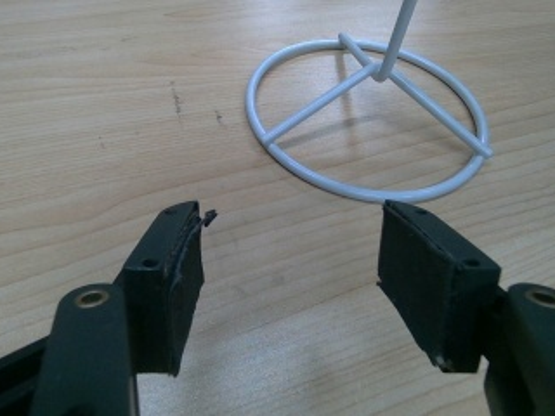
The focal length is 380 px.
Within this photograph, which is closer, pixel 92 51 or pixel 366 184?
pixel 366 184

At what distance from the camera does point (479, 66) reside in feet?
0.863

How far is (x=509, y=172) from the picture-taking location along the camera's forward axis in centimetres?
20.5

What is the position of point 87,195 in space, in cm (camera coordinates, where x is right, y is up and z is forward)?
(-9.0, 0.6, 17.1)

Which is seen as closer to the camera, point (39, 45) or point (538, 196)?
point (538, 196)

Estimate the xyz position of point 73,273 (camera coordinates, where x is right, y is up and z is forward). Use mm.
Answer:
(-83, -27, 148)

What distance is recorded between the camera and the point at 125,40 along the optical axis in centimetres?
24.6

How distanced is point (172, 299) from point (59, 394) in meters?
0.028

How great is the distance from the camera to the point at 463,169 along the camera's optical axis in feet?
0.651

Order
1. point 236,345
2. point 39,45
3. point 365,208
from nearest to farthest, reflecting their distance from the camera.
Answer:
point 236,345, point 365,208, point 39,45

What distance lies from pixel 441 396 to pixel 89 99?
222mm

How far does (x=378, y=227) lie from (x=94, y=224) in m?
0.128

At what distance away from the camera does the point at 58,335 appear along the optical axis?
0.056 meters

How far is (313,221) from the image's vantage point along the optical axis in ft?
0.572

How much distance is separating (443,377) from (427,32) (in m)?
0.245

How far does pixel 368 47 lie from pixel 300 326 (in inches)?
7.84

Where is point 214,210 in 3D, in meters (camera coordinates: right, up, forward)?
(-0.029, -0.001, 0.171)

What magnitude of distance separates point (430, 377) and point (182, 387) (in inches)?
3.49

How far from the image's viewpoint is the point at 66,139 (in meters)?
0.190

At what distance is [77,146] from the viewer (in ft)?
0.617

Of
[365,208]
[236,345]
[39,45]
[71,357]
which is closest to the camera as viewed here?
[71,357]

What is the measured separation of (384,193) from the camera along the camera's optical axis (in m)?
0.184

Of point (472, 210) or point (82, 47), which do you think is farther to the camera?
point (82, 47)
